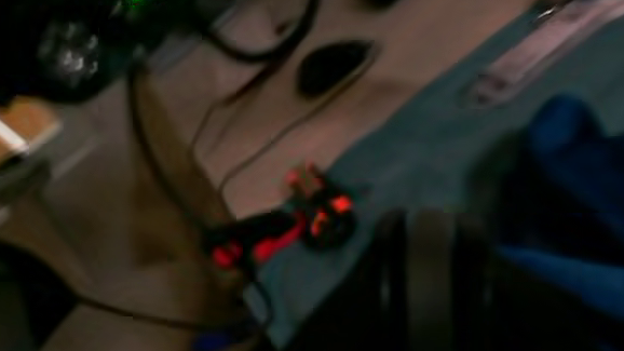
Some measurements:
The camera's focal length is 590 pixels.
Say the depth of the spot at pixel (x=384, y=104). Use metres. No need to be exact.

0.66 metres

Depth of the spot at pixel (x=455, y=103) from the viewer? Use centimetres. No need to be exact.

56 centimetres

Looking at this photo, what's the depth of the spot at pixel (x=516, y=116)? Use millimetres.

493 millimetres

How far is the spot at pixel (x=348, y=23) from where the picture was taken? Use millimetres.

855 millimetres

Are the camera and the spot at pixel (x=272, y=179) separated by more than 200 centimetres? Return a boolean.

false

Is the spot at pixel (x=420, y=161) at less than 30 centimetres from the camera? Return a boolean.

false

